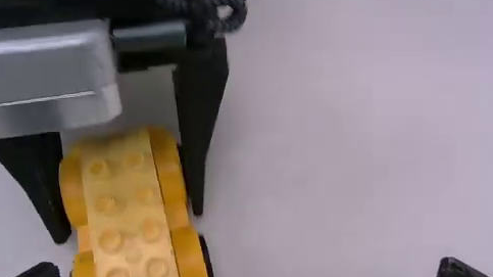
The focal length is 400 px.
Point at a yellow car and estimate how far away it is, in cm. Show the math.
Position in the image: (128, 234)
Edges: (76, 249), (191, 223)
Span in the image = √((191 − 76)² + (249 − 223)²) = 118 px
Actual span ≈ 4.9 cm
Distance from the camera = focal length × actual span ÷ span in the image = 400 × 4.9 ÷ 118 = 16.6 cm
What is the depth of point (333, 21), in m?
0.27
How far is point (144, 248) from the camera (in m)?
0.16
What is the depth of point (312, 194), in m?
0.22
